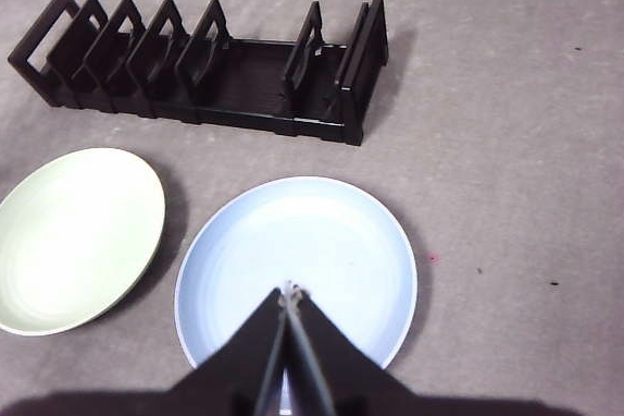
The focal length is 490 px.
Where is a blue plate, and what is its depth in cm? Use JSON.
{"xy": [300, 260], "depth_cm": 43.2}
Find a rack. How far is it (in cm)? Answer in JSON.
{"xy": [209, 59], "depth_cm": 54.5}
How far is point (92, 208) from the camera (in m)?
0.516
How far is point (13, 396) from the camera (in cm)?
42.8
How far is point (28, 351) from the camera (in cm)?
44.8
